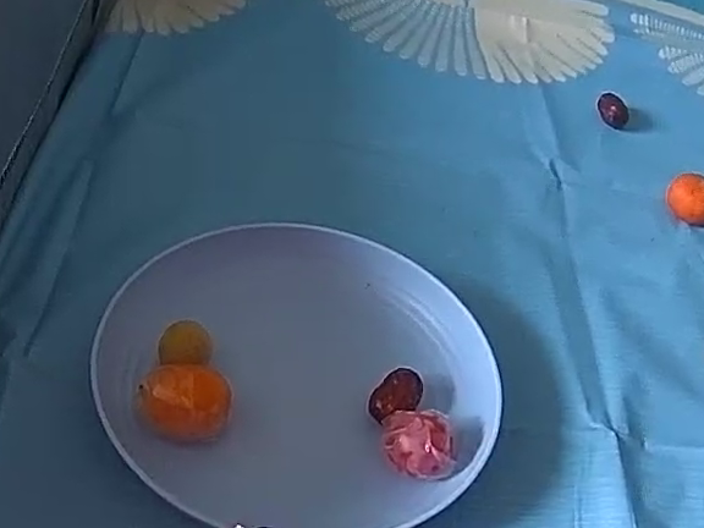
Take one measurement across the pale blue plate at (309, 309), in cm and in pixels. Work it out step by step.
True size: about 19.9 cm
Edge pixels: (91, 351), (500, 413)
Size in pixels = sqrt((500 - 91)^2 + (413 - 351)^2) = 414 px
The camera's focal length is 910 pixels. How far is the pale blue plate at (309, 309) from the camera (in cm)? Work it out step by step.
Distance = focal length * true size / size in pixels = 910 * 19.9 / 414 = 43.7 cm
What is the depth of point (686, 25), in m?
0.740
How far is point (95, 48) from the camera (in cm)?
62.9
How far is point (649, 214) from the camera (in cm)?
58.4
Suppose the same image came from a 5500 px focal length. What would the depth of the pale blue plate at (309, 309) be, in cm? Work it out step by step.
Distance = focal length * true size / size in pixels = 5500 * 19.9 / 414 = 264.4 cm
